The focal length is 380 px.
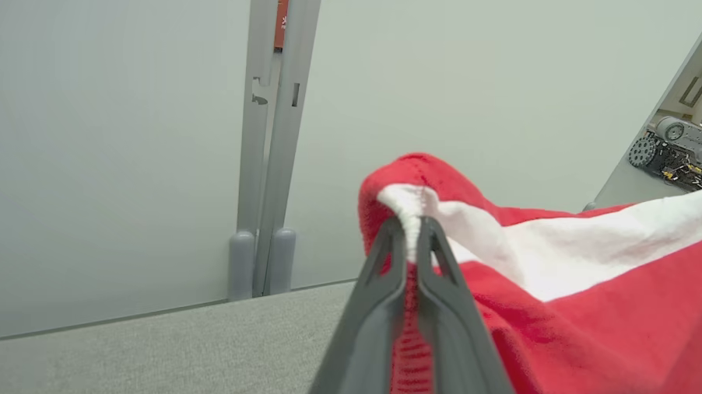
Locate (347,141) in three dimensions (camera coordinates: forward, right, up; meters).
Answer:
(0.625, -0.004, 0.090)

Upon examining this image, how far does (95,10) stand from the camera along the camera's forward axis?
421 mm

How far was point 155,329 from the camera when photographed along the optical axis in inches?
13.51

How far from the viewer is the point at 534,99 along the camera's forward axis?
730 millimetres

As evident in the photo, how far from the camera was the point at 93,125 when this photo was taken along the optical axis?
483mm

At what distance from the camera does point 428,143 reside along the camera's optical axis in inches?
27.15

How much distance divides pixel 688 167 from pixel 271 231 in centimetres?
276.3

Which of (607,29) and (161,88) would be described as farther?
(607,29)

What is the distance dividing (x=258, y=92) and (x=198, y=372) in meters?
0.359

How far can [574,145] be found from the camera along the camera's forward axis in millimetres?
872

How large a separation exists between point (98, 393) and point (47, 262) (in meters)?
0.370

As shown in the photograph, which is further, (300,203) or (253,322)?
(300,203)

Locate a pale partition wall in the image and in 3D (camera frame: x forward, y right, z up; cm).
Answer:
(93, 113), at (47.5, -30.0, 9.8)

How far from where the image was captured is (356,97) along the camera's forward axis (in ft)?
1.925

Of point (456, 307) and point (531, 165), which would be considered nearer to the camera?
point (456, 307)

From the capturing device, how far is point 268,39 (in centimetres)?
49.9

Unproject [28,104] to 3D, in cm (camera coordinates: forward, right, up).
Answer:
(44.7, -35.3, 10.2)

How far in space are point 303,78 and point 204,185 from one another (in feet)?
0.697

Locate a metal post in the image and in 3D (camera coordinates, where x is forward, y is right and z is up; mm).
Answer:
(294,55), at (520, -73, 188)

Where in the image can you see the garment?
(598, 307)
